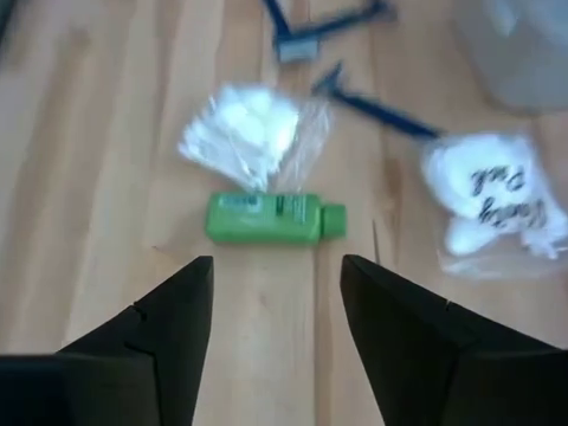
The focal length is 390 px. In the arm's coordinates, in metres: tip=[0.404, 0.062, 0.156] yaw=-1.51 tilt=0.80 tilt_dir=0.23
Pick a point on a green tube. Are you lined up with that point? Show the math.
Green tube: at (249, 218)
Spot straight below the gripper: (307, 338)
Error right in the picture ≈ -0.034 m
Error up in the picture ≈ 0.077 m
Picture right, in the arm's axes = (cos(yaw), sin(yaw)) = (cos(-1.51), sin(-1.51)) = (0.061, -0.998)
Picture up, in the arm's axes = (-sin(yaw), cos(yaw)) = (0.998, 0.061)
Move = error right × picture right + error up × picture up = -0.034 × (0.061, -0.998) + 0.077 × (0.998, 0.061) = (0.075, 0.039) m
New position = tip + move = (0.404, 0.062) + (0.075, 0.039) = (0.479, 0.101) m
Length of the move = √(0.075² + 0.039²) = 0.085 m
Lined up (within 0.02 m)? 0.085 ≥ 0.02, so no
